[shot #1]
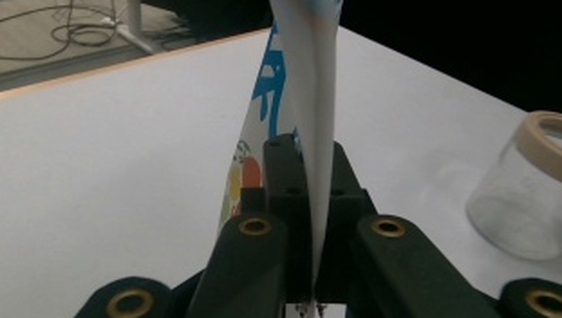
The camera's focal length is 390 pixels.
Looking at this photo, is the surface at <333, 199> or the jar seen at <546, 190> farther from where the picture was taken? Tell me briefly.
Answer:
Farther: the jar seen at <546, 190>
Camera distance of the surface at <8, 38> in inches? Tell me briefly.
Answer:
Approximately 70.5 inches.
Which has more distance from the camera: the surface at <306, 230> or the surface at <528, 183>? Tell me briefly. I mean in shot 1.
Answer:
The surface at <528, 183> is the farther one.
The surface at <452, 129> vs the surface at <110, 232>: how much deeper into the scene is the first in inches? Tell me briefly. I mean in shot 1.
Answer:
Just about 8.1 inches.
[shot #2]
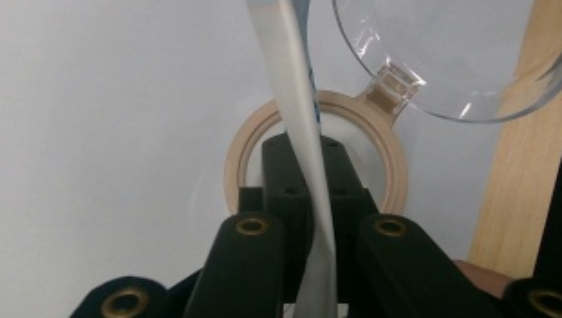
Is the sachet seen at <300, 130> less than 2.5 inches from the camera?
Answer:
No
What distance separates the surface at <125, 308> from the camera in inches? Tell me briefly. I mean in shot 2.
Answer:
Estimated at 2.3 inches.
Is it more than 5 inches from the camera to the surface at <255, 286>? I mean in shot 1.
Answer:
No
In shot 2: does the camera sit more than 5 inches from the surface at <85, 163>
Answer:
Yes
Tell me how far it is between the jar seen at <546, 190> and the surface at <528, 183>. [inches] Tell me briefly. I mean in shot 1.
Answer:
My estimate is 0.5 inches.
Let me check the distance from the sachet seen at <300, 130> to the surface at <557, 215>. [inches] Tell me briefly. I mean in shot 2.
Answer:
Somewhere around 14.5 inches.
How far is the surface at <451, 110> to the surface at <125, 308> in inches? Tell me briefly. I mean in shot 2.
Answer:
They're about 5.1 inches apart.
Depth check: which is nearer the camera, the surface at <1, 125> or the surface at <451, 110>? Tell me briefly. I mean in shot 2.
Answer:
the surface at <451, 110>
